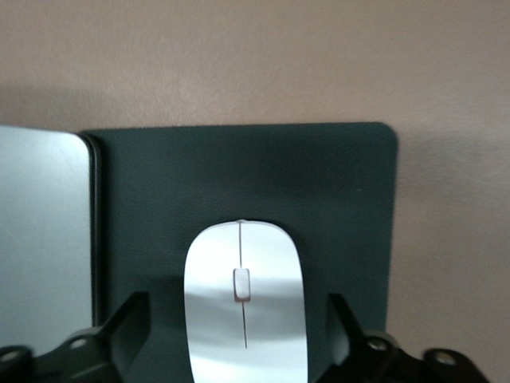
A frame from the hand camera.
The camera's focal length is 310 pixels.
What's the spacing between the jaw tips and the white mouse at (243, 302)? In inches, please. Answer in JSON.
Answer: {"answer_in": 0.8}
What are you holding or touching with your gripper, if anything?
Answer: I don't appear to be holding anything.
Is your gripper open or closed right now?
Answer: It is open.
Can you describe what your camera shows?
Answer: A white and silver computer mouse sits on a dark mat on a beige surface, next to a flat silver object with rounded corners, with my black gripper fingers at the bottom edge.
